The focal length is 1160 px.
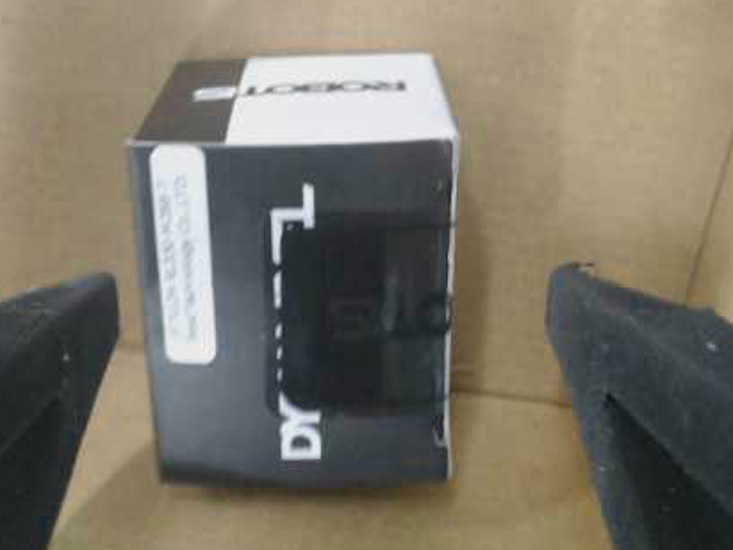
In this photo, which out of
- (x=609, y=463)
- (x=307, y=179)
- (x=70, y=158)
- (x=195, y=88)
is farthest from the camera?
(x=70, y=158)

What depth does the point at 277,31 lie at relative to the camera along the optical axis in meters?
0.208

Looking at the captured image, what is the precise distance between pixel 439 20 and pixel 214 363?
0.076 metres

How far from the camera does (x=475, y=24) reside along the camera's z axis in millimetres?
208

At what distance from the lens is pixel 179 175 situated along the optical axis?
0.163 m

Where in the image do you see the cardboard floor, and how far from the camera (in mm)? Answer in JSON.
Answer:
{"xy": [585, 27], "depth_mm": 209}

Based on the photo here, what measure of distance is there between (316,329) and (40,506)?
57 mm

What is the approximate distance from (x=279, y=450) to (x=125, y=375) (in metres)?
0.055

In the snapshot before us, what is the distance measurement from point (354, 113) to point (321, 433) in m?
0.049

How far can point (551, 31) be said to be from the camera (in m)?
0.209

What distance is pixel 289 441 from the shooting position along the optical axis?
7.08 inches

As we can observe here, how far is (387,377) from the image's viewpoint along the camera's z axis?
0.176 meters

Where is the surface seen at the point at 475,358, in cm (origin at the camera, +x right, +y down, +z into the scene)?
(2.2, 1.7, 23.4)

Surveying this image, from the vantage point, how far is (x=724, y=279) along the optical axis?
8.56 inches

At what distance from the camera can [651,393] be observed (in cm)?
13.2

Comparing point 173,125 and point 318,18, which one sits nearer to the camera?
point 173,125

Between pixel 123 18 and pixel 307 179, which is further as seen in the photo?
pixel 123 18

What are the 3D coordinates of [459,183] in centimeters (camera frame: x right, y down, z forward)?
(1.7, -1.7, 22.0)
